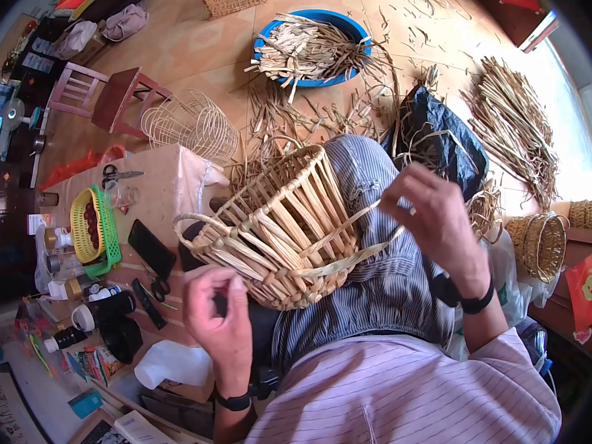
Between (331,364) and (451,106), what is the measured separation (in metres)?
1.051

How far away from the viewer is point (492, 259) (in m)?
0.668

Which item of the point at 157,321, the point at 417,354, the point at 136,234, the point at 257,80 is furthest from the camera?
the point at 257,80

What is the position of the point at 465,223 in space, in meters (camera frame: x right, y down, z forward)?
(0.190, 0.000, 0.201)

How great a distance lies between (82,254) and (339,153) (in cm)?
72.9

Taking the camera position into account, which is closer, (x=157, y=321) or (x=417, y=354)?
(x=417, y=354)

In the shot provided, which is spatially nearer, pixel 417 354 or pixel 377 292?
pixel 417 354

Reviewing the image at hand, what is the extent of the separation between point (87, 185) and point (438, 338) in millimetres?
1019

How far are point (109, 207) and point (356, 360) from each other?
2.222ft

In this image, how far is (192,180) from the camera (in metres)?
0.510

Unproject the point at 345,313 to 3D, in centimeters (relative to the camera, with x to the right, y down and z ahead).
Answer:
(8.4, 15.0, 35.1)

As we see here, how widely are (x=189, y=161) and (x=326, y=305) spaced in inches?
16.97

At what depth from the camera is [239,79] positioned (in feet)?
2.817

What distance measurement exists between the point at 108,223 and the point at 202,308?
1.565 feet

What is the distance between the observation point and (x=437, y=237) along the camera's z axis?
0.202 metres

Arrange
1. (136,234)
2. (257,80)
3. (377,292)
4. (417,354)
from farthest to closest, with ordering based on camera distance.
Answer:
(257,80) → (136,234) → (377,292) → (417,354)

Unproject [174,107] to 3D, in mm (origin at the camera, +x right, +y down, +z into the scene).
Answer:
(-445, -436, 685)

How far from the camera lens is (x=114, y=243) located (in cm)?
46.5

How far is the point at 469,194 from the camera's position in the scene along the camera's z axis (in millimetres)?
650

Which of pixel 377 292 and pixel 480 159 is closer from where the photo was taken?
pixel 377 292

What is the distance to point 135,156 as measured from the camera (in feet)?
1.556

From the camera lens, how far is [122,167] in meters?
0.480

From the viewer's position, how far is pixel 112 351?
0.445m
